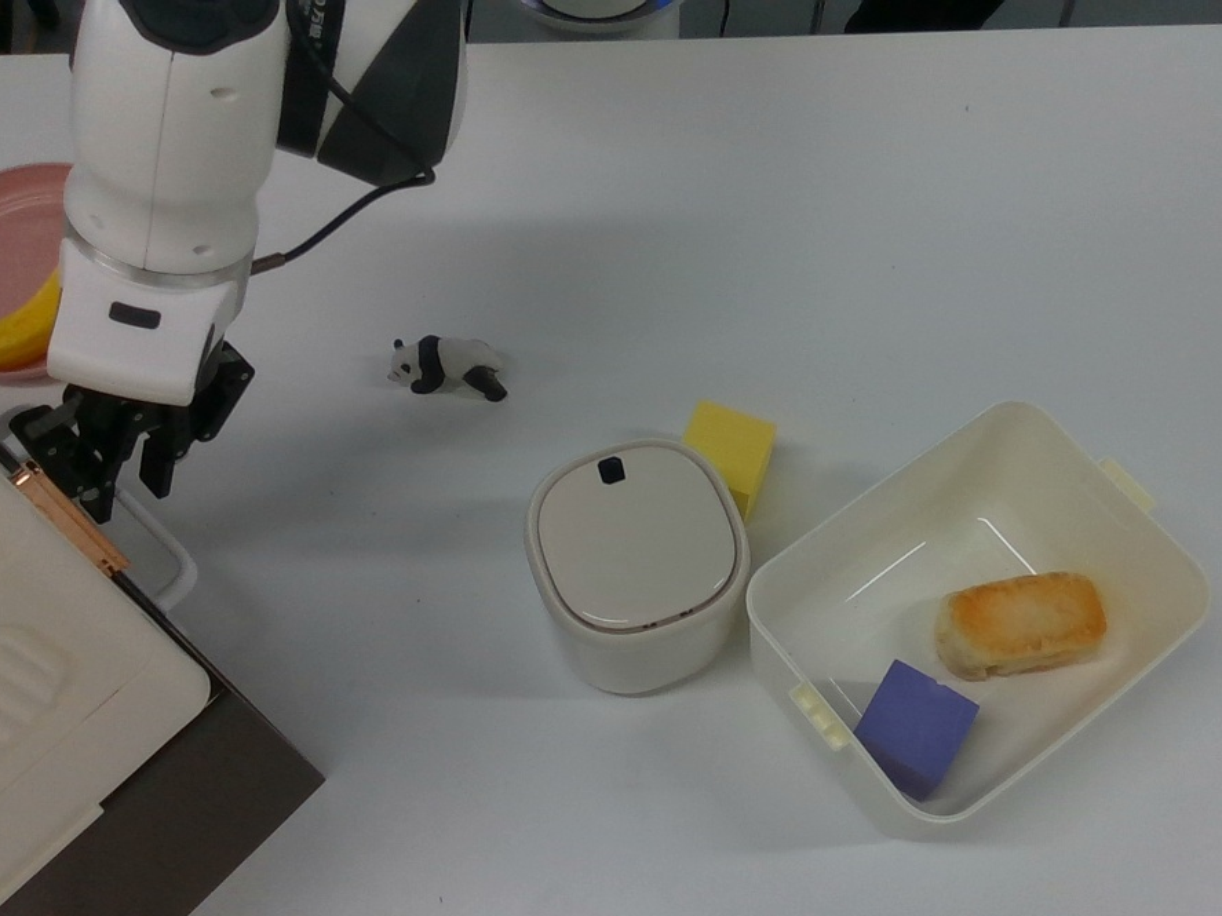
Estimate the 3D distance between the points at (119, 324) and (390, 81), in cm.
17.4
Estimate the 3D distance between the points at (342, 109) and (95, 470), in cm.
25.8
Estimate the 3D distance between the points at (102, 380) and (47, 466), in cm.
12.5
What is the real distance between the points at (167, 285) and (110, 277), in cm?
2.4
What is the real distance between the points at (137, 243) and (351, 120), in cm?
12.0
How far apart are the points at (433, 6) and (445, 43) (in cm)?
2.0
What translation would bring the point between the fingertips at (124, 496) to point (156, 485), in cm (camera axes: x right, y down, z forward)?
1.6, -0.7, 0.8
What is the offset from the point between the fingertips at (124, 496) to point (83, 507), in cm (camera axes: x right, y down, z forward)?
-1.0, 0.6, -3.1
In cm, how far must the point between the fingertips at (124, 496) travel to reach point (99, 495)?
3.5
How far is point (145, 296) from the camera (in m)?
0.57
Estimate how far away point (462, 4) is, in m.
0.63
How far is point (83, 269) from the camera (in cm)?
56.8
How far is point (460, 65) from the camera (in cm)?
62.5
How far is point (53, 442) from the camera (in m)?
0.65
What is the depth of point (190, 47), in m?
0.50
